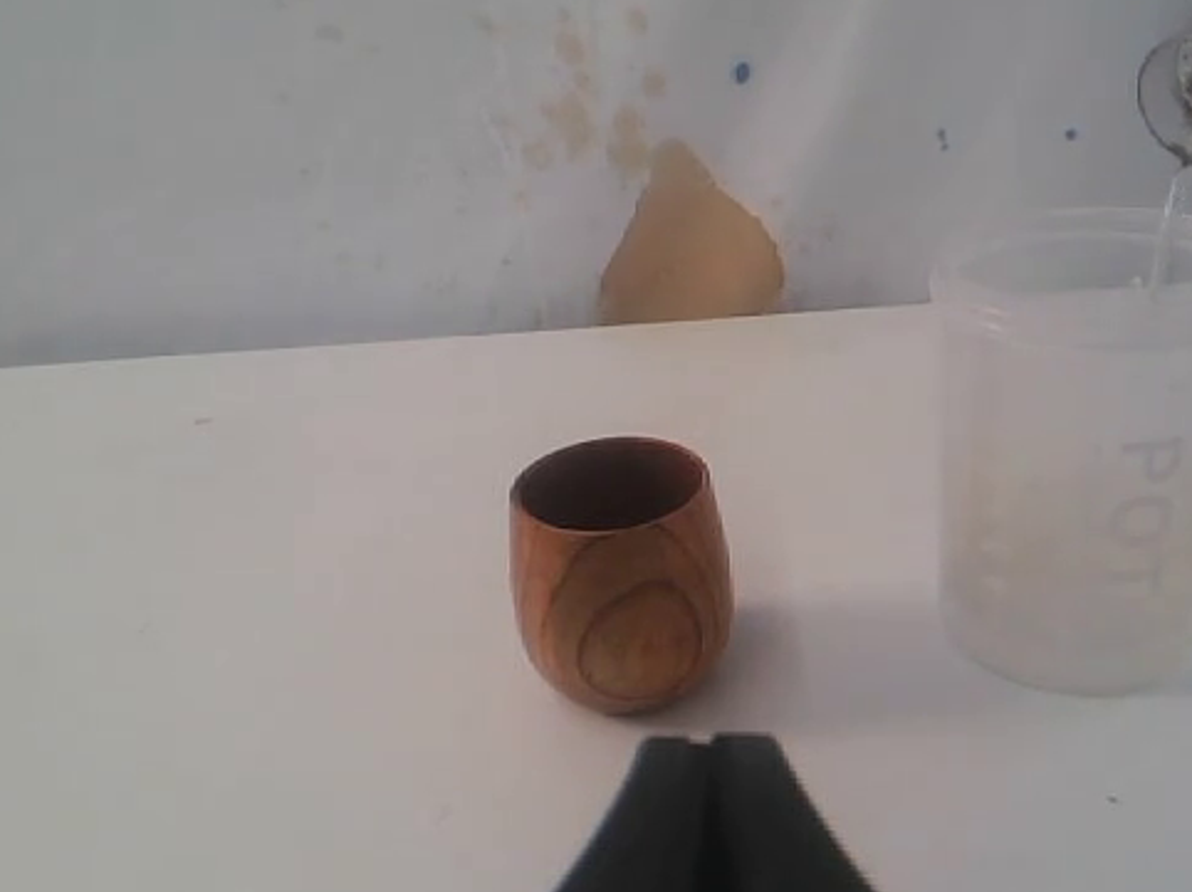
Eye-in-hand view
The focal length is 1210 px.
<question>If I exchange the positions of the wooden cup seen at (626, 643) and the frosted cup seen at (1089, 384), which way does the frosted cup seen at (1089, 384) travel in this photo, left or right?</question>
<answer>left</answer>
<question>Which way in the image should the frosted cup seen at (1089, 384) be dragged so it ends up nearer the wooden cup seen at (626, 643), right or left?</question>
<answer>left</answer>
